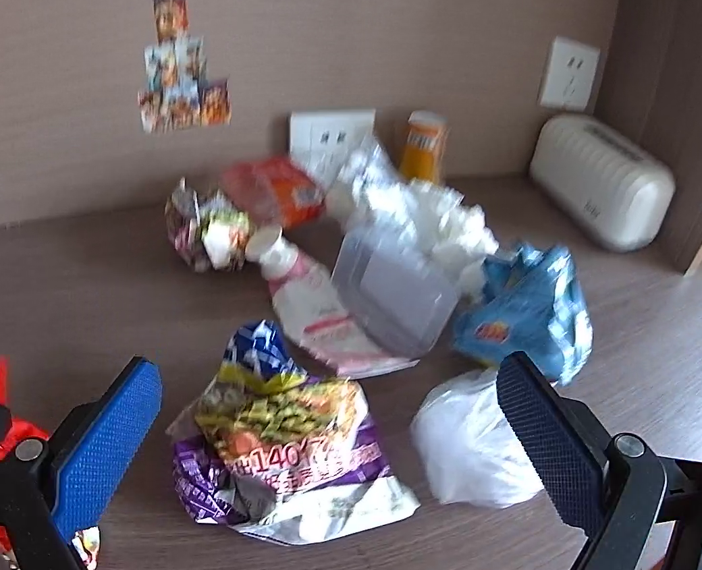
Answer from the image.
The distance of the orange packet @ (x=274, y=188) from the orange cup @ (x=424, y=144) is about 5.6 in.
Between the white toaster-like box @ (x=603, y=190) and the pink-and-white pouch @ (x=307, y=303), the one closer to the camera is the pink-and-white pouch.
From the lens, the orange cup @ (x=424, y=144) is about 14.0 in away.
